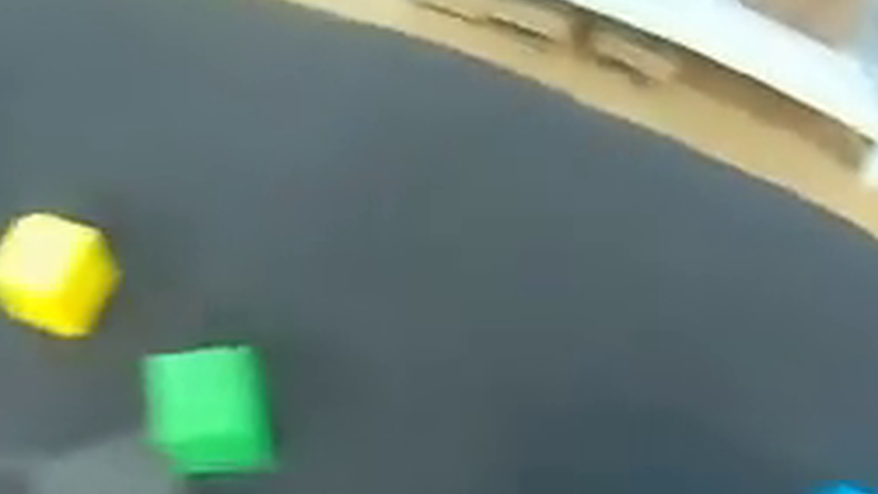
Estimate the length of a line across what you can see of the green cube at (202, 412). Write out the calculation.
True span ≈ 3.5 cm
Endpoints: (148, 420), (262, 405)
Span in the image = √((262 − 148)² + (420 − 405)²) = 115 px
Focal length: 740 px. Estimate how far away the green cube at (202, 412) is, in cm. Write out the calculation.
Depth = focal length × true span / span in the image = 740 × 3.5 / 115 = 22.5 cm
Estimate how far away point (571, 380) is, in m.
0.255
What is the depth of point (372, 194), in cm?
29.5
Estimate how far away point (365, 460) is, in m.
0.241
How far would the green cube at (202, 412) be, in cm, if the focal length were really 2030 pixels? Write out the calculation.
Depth = focal length × true span / span in the image = 2030 × 3.5 / 115 = 61.8 cm
